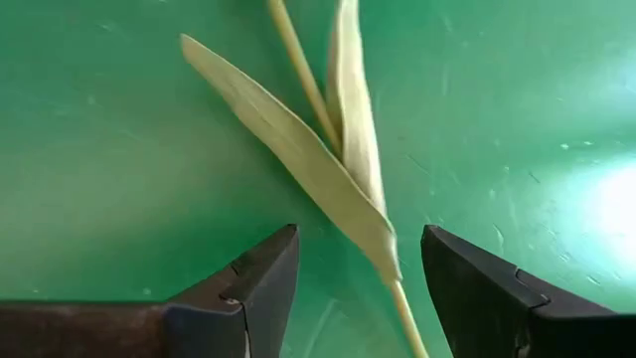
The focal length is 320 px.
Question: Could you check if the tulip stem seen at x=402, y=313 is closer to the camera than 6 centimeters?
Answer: no

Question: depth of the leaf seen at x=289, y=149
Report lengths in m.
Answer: about 0.10 meters

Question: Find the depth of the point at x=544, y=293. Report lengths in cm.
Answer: about 6 centimeters

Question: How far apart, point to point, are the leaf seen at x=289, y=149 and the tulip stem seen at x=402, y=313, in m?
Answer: about 0.07 meters

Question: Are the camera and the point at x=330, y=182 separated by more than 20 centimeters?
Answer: no

